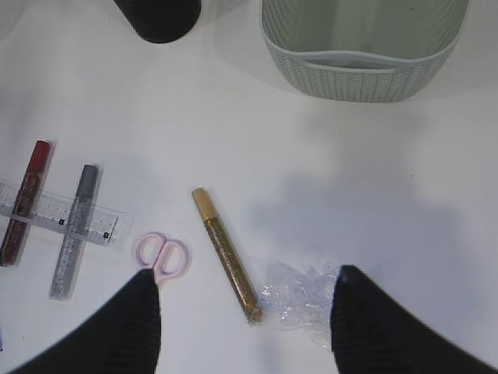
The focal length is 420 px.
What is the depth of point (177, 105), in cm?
43.2
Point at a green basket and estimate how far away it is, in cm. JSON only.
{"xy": [363, 39], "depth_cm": 40.2}
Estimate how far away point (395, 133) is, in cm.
37.6
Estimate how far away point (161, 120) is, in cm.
43.1
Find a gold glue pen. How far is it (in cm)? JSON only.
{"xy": [225, 255], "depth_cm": 36.5}
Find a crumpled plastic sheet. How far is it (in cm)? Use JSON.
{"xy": [301, 297], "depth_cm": 35.4}
